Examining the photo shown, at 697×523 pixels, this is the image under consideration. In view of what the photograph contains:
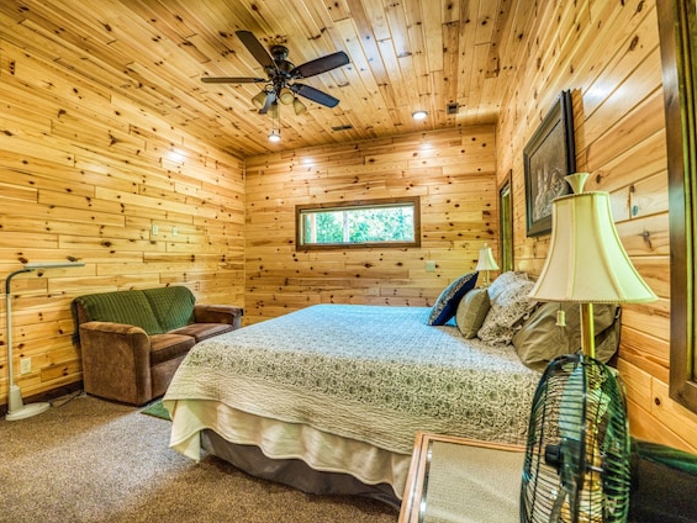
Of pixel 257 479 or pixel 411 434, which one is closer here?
pixel 411 434

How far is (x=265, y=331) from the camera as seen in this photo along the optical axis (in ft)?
7.10

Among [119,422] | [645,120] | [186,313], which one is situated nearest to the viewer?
[645,120]

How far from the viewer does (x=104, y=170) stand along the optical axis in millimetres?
3189

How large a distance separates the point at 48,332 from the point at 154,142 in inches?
86.0

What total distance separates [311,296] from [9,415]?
10.5ft

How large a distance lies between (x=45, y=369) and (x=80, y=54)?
8.47 feet

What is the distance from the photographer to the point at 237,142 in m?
4.65

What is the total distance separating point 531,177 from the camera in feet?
8.05

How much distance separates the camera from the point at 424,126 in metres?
4.30

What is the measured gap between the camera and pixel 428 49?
8.94 feet

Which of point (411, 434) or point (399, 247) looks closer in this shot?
point (411, 434)

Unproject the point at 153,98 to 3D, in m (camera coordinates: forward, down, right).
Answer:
(3.37, -1.66, -1.98)

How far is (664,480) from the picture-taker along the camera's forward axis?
0.64m

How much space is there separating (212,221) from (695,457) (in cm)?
475

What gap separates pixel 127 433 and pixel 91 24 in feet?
9.35

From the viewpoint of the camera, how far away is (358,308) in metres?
3.21

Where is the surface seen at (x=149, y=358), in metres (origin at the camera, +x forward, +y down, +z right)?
(2.68, 0.78, -1.61)

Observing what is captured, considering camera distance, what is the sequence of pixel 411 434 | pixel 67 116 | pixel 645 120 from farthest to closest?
pixel 67 116 → pixel 411 434 → pixel 645 120

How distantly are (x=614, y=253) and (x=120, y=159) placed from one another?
3993 millimetres

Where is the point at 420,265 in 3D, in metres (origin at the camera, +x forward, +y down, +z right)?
(4.44, 0.05, 0.91)

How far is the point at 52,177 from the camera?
278 cm

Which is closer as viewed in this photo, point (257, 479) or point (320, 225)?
point (257, 479)
